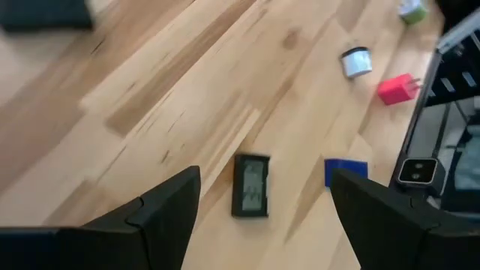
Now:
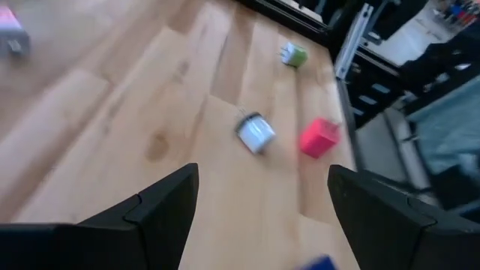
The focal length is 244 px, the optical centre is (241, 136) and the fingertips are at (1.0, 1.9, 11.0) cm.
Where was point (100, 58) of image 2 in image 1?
out of view
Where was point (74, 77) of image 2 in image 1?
out of view
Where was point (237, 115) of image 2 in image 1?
[346, 43]
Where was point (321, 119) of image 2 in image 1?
[409, 76]
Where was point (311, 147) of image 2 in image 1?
[387, 95]
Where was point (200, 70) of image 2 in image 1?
out of view
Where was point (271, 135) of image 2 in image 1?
[368, 70]
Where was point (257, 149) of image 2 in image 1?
[350, 75]
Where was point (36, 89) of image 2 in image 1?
out of view
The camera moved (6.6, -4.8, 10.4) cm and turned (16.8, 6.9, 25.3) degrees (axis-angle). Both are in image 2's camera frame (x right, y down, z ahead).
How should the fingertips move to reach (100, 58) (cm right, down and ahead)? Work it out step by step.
Same point in image 1: out of view, so can't triangulate
Estimated depth: about 26.9 cm
Right of the camera: about -15.8 cm
Down from the camera: about -8.8 cm
From the fingertips = (right, down, depth) - fingertips = (-15.8, -8.8, 26.9) - (1.0, 1.9, 11.0) = (-16.8, -10.7, 15.9) cm
Between the fingers? no
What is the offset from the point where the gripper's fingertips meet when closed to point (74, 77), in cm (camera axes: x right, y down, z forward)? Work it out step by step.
Same point in image 1: out of view, so can't triangulate
Estimated depth: about 24.1 cm
Right of the camera: about -16.7 cm
Down from the camera: about -5.9 cm
From the fingertips = (right, down, depth) - fingertips = (-16.7, -5.9, 24.1) - (1.0, 1.9, 11.0) = (-17.7, -7.8, 13.1) cm
Between the fingers? no
